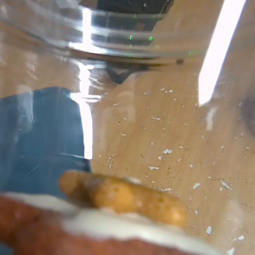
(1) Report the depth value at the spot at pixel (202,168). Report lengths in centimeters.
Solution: It's about 34.3 centimeters away.
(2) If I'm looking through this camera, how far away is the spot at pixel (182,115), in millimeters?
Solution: Depth: 363 millimeters.
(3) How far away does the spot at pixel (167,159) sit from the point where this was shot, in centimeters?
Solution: I'd estimate 34.6 centimeters.
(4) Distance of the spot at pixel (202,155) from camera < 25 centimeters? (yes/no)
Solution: no
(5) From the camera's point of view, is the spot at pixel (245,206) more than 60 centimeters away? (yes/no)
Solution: no
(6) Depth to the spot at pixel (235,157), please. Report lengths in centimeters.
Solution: The camera is 34.6 centimeters from the spot at pixel (235,157).
